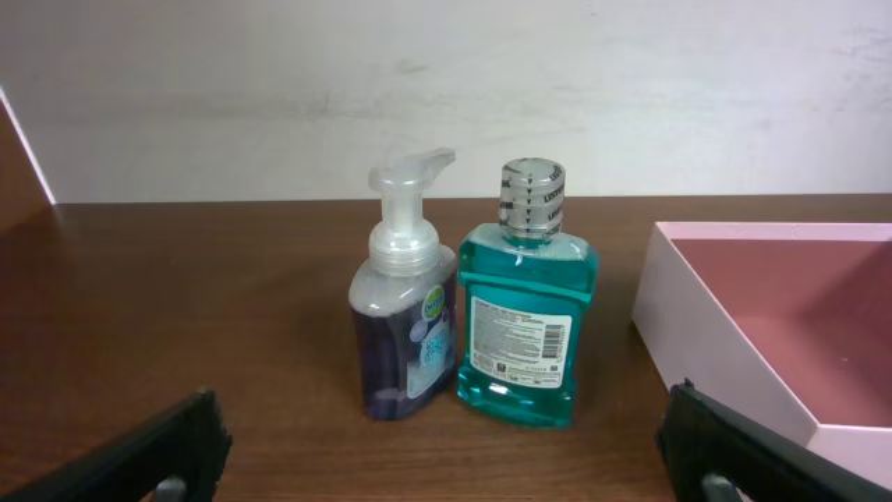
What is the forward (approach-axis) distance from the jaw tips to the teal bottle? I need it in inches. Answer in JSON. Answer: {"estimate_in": 5.4}
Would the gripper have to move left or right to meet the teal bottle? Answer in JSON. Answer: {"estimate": "right"}
